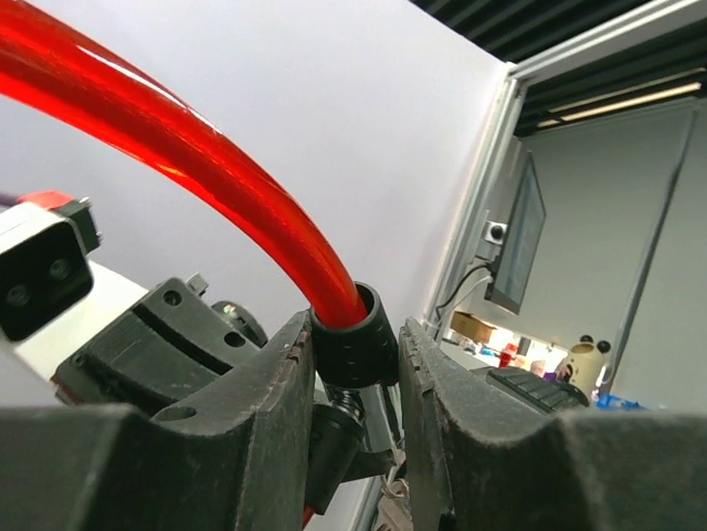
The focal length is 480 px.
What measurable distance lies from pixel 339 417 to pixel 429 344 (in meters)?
0.072

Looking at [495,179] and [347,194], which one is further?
[495,179]

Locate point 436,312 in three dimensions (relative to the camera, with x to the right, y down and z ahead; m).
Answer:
(0.145, 0.081, 0.821)

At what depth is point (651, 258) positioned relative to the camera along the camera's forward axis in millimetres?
2979

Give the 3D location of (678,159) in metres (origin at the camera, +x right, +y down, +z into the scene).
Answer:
(2.148, -0.695, 3.074)

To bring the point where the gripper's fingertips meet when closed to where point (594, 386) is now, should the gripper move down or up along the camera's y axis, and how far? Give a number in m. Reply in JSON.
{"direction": "down", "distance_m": 0.698}

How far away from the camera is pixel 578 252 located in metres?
3.454

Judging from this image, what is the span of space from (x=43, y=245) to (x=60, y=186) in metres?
0.548

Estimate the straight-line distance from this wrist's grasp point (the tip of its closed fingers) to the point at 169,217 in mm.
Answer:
620

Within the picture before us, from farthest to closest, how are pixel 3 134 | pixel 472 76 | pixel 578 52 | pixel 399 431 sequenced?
pixel 472 76 → pixel 578 52 → pixel 3 134 → pixel 399 431

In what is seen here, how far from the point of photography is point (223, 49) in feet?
2.241

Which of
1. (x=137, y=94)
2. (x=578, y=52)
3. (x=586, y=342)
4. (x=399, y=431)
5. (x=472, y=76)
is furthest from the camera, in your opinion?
(x=586, y=342)

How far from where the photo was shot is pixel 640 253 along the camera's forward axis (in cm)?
306.3

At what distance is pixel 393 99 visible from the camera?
2.582ft

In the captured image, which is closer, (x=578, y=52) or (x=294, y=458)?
(x=294, y=458)

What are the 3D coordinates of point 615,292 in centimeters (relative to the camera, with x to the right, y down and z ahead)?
(173.7, 17.9, 309.8)

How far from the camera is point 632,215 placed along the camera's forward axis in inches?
126.22

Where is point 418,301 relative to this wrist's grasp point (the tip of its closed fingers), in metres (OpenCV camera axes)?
(0.115, 0.045, 0.699)

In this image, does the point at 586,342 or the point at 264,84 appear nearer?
the point at 264,84

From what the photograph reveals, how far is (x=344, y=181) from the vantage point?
772mm

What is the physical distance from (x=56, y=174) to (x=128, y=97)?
0.680 metres

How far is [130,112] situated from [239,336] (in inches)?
5.61

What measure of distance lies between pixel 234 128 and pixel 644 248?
3132mm

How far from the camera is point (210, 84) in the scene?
0.682 m

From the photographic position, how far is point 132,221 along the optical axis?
0.686 metres

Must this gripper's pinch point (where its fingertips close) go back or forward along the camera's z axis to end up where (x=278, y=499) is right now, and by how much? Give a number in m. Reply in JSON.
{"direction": "back", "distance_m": 0.075}

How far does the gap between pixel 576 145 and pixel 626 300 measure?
1.447m
